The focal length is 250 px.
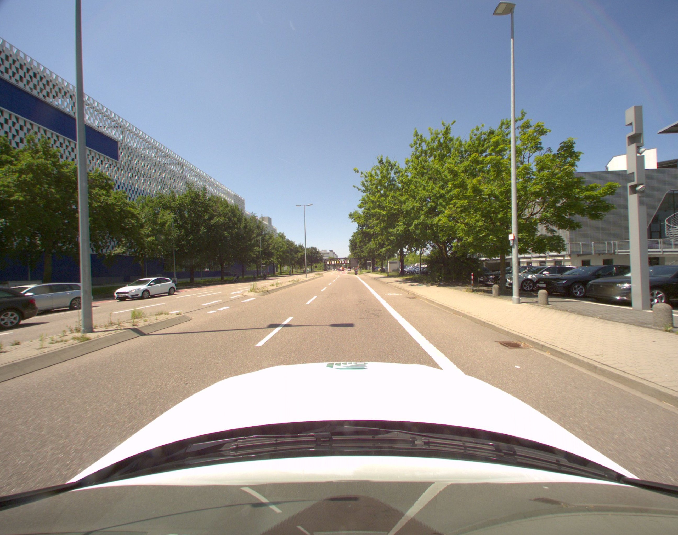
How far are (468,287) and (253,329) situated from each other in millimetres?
13475

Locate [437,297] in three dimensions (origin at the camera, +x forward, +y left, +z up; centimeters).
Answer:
(1129, -417, -141)

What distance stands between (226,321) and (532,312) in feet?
29.0

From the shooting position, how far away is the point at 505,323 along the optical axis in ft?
20.5

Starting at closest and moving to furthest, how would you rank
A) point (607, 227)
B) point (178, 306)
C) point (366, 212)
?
point (178, 306)
point (366, 212)
point (607, 227)

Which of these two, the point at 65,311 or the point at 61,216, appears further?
the point at 61,216

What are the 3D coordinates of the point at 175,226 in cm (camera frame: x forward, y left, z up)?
(3934, 2607, 605)

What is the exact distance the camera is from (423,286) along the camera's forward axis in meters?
17.2

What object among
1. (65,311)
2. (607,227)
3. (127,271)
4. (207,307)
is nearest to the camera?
(207,307)

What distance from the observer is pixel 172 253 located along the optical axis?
36103 mm

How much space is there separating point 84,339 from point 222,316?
138 inches

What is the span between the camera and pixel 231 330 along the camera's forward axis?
633cm

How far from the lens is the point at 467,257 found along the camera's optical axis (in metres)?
20.7

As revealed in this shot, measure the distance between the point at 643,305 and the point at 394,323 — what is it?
739 cm

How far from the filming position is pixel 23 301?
330 inches

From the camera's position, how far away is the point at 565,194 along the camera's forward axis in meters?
9.89

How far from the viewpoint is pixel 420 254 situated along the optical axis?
1095 inches

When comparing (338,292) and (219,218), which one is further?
(219,218)

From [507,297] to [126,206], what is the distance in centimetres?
3025

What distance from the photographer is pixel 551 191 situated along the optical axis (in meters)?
9.51

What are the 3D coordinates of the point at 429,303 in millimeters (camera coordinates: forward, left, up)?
(10717, -3606, -1558)

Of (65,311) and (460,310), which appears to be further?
(65,311)

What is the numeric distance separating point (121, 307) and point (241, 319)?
996 cm
